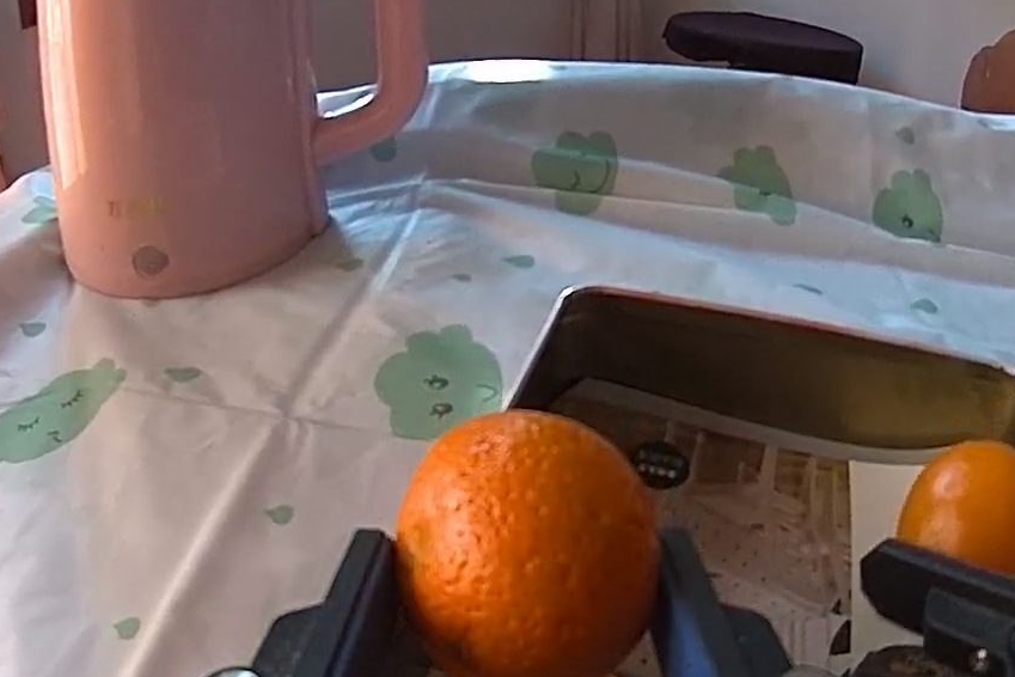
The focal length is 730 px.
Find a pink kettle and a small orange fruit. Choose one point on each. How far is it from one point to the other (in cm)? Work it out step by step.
Pink kettle: pixel (191, 142), depth ≈ 28.0 cm
Small orange fruit: pixel (524, 531), depth ≈ 9.7 cm
Offset in the image plane ≈ 18.3 cm
Depth offset = 28.0 - 9.7 = 18.3 cm
Straight-line distance = √(offset in the image plane² + depth offset²) = √(18.3² + 18.3²) = 25.9 cm
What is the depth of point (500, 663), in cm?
9.6
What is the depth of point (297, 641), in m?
0.087
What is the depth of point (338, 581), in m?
0.098
